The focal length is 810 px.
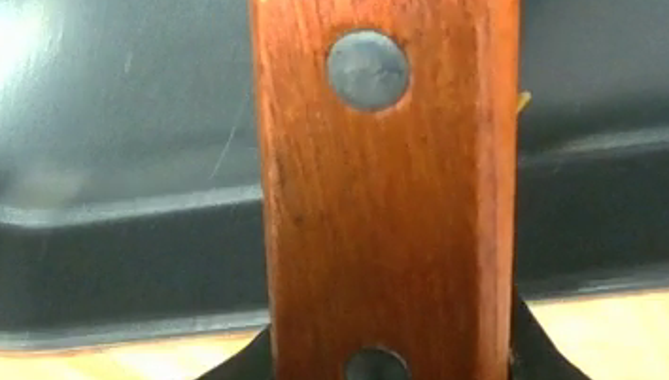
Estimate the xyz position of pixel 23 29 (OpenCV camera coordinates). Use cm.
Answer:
(-5.2, -2.7, 14.4)

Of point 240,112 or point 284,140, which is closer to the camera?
point 284,140

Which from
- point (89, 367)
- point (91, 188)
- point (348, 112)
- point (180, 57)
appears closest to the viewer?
point (348, 112)

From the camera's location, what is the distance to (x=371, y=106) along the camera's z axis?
7.6 centimetres

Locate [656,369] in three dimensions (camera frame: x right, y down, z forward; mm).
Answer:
(84, 47, 201)

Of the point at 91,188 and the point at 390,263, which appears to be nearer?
the point at 390,263

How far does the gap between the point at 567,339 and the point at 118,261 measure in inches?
4.20

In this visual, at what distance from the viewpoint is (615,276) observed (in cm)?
14.7

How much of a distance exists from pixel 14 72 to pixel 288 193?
90 millimetres

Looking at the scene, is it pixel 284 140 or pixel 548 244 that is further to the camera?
pixel 548 244

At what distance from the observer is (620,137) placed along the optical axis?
147mm

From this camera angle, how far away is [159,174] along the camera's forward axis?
16.6cm

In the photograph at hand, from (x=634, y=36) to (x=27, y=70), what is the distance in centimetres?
10.5

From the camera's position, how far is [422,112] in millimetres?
75

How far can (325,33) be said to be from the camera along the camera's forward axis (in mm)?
74

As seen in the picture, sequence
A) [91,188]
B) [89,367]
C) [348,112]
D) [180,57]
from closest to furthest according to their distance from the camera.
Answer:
[348,112], [180,57], [91,188], [89,367]

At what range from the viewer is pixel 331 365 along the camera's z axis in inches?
3.35

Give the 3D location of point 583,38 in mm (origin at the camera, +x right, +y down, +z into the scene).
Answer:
(42, -26, 133)

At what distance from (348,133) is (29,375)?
177 millimetres

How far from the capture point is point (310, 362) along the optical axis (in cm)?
8.5

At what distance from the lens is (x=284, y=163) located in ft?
0.261
